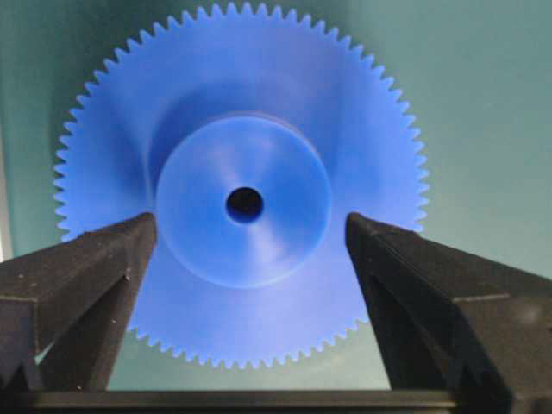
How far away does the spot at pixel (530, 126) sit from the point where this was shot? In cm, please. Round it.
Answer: Around 20 cm.
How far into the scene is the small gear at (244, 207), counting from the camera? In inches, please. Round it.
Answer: The small gear at (244, 207) sits about 7 in away.
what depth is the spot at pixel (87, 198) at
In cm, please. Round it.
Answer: Roughly 17 cm.
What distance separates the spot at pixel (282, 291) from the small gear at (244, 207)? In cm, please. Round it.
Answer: The distance is about 3 cm.
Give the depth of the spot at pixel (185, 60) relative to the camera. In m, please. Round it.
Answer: Approximately 0.16 m.
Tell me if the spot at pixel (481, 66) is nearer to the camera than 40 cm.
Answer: Yes.
